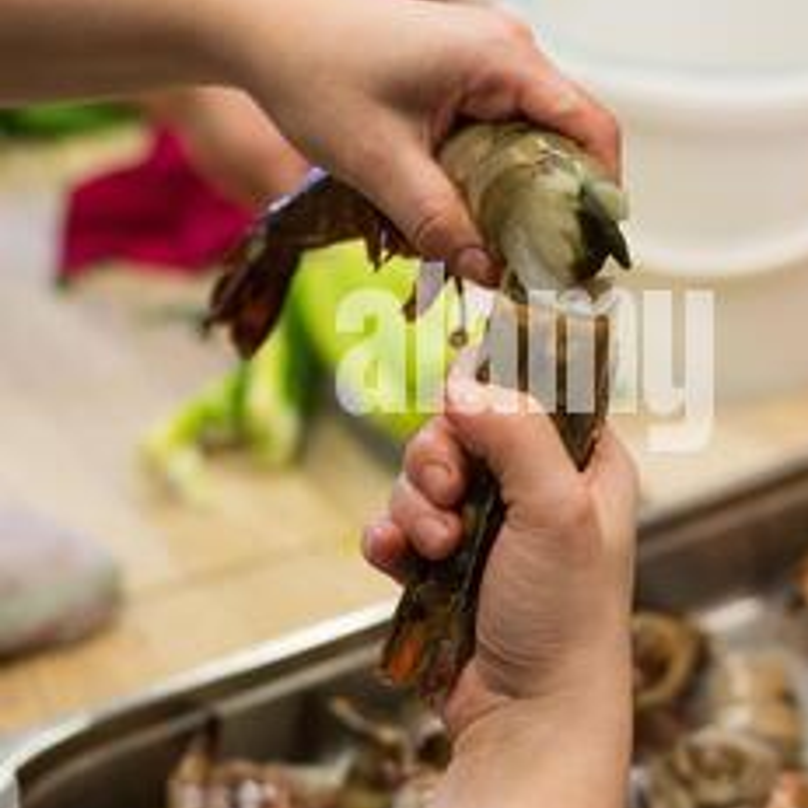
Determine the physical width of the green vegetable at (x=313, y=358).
0.10 meters
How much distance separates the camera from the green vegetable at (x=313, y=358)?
1.83 meters
